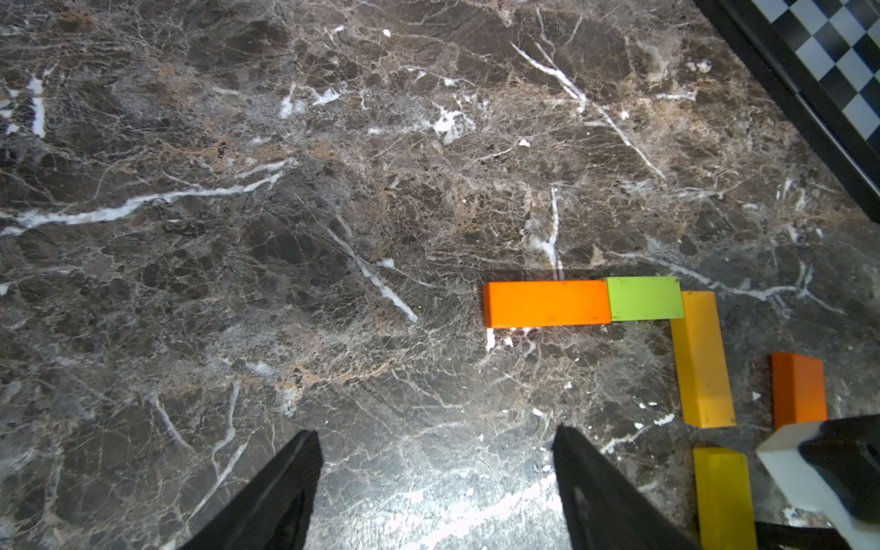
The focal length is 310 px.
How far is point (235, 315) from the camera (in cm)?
19.3
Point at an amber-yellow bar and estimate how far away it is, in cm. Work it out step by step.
Position in the image: (703, 359)
Opposite edges: (676, 364), (724, 356)
Size in pixels = √((724 − 676)² + (364 − 356)²) = 49 px
Physical size ≈ 3.4 cm
Distance from the camera = focal length × physical size / size in pixels = 310 × 3.4 / 49 = 21.5 cm
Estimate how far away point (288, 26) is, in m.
0.23
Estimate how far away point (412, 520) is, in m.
0.19
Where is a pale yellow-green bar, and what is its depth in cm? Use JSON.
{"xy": [644, 299], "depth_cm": 22.4}
